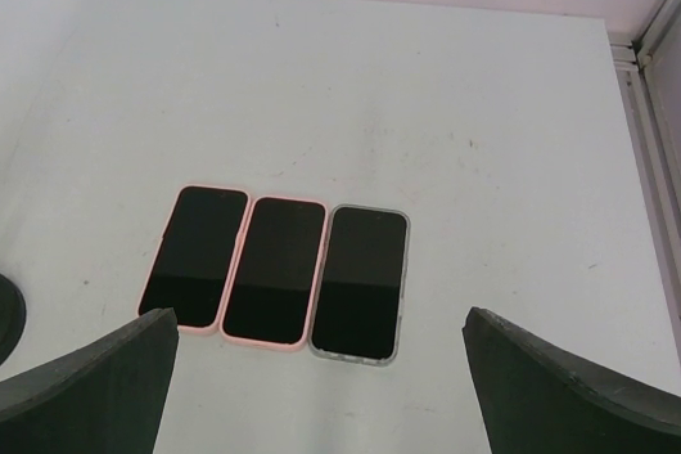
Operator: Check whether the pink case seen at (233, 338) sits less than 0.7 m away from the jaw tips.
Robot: Yep.
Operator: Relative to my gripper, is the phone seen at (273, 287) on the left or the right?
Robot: Left for the phone seen at (273, 287).
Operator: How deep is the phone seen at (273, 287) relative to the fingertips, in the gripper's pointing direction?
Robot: About 0.182 m, forward only.
